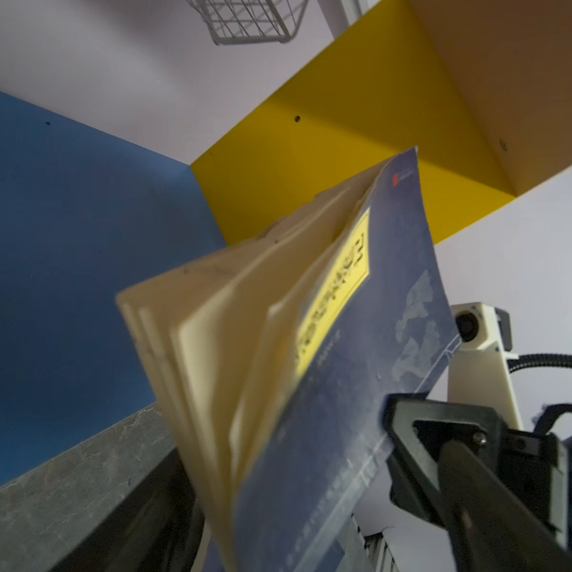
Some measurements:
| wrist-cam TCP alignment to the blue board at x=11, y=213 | left by 159 mm; up by 41 mm |
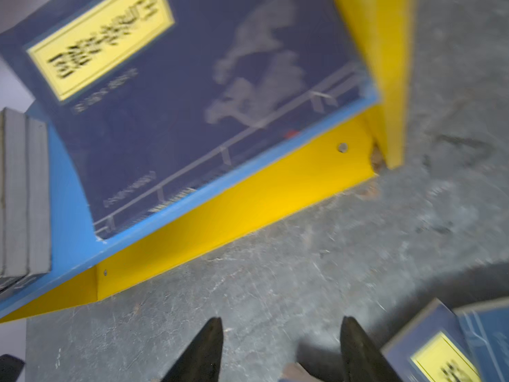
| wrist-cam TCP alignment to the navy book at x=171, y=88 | left by 60 mm; up by 81 mm |
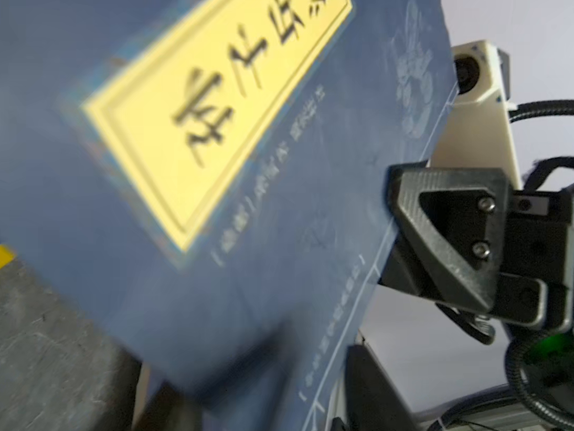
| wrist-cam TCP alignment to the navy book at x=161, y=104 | left by 17 mm; up by 70 mm |
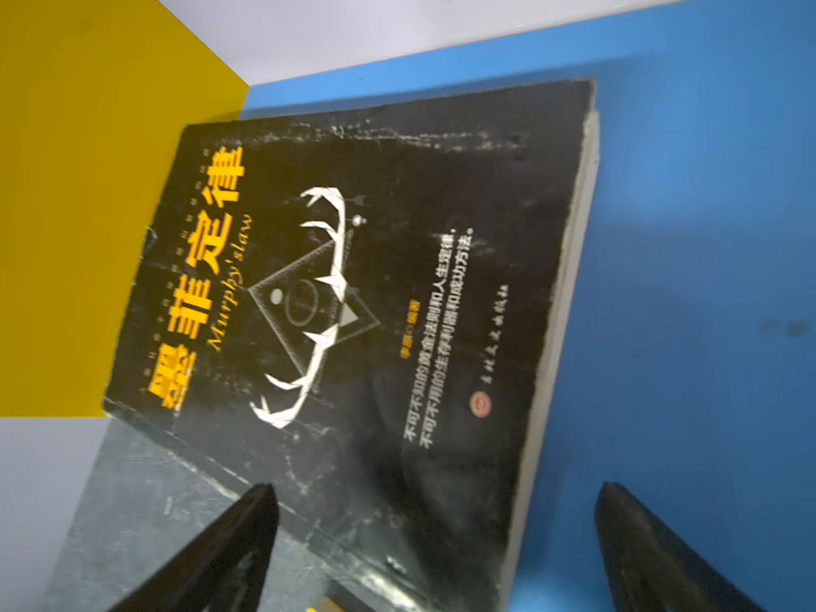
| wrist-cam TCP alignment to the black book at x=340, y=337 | left by 32 mm; up by 20 mm |
